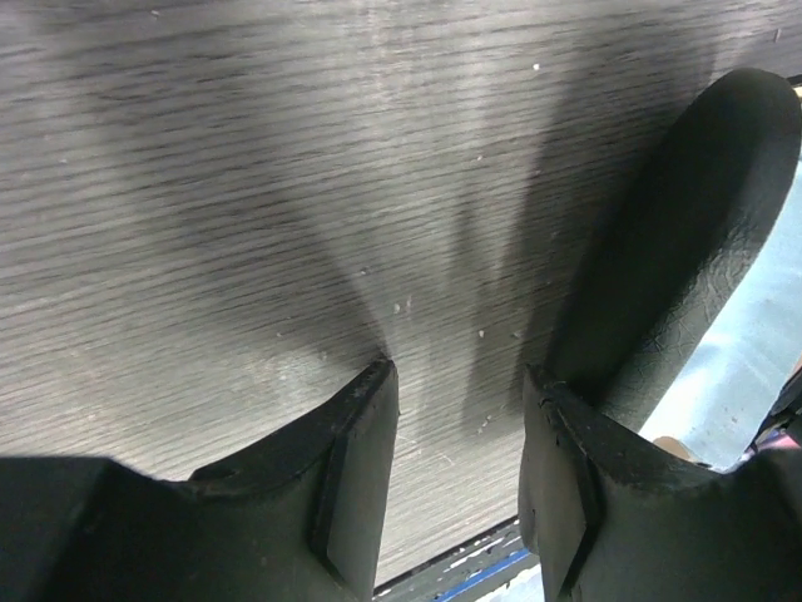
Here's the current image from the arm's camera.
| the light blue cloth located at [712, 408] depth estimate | 19.2 cm |
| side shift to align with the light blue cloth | 9.0 cm to the right |
